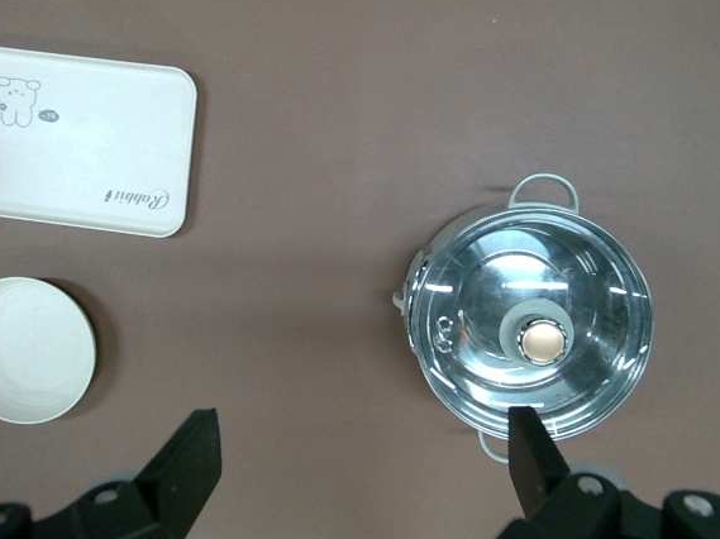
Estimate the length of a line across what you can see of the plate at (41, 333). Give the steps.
Physical size ≈ 18.9 cm
Edges: (42, 281), (42, 421)
Size in the image = 421 - 281 = 140 px
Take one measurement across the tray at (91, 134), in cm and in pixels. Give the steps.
Physical size ≈ 22.0 cm
Edges: (76, 225), (95, 59)
Size in the image = √((95 - 76)² + (225 - 59)²) = 167 px
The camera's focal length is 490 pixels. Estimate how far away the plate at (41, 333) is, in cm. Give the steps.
Distance = focal length · physical size / size in the image = 490 · 18.9 / 140 = 66.2 cm
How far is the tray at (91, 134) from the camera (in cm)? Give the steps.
Distance = focal length · physical size / size in the image = 490 · 22.0 / 167 = 64.6 cm
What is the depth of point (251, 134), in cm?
63.3
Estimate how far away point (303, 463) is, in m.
0.658
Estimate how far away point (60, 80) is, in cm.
63.9
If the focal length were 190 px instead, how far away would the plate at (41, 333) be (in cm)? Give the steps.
Distance = focal length · physical size / size in the image = 190 · 18.9 / 140 = 25.6 cm
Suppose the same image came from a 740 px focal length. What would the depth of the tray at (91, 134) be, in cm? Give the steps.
Distance = focal length · physical size / size in the image = 740 · 22.0 / 167 = 97.5 cm
